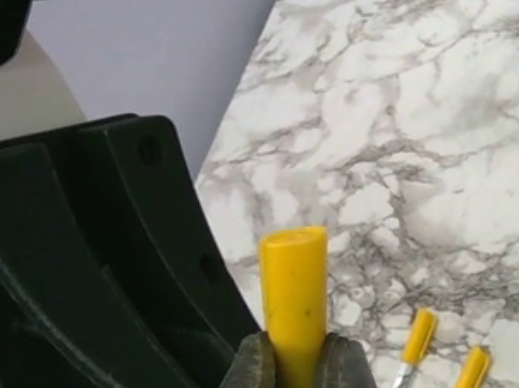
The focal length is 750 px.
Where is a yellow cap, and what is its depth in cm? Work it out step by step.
Pixel: (291, 249)
Opposite edges: (267, 329), (325, 329)
Span in the image = 325 − 267 = 58 px
Real span ≈ 1.1 cm
Depth = focal length × real span / span in the image = 750 × 1.1 / 58 = 14.2 cm
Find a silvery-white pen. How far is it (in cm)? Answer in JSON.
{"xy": [423, 325], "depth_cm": 53.4}
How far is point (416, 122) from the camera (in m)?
0.64
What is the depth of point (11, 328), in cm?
16.0
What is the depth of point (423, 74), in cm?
65.3
